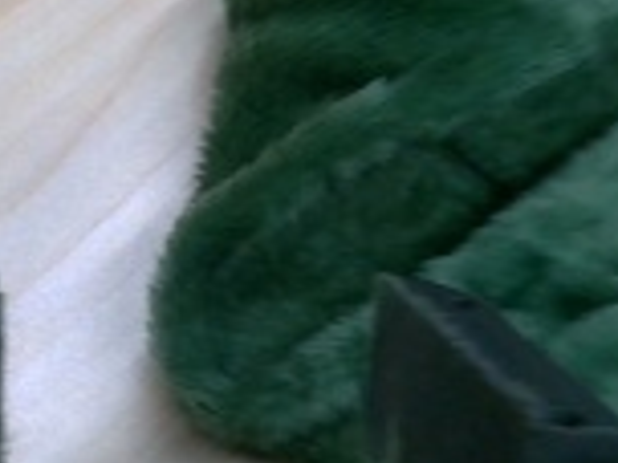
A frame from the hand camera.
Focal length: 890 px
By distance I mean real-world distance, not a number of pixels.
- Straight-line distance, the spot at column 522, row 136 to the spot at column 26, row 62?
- Around 95 mm.
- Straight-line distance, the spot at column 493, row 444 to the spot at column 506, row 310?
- Around 49 mm.
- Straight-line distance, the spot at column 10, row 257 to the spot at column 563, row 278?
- Around 88 mm.
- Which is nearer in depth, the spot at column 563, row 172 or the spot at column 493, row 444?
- The spot at column 493, row 444.
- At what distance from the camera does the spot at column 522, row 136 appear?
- That's 144 mm.
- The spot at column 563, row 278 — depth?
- 130 mm or so.
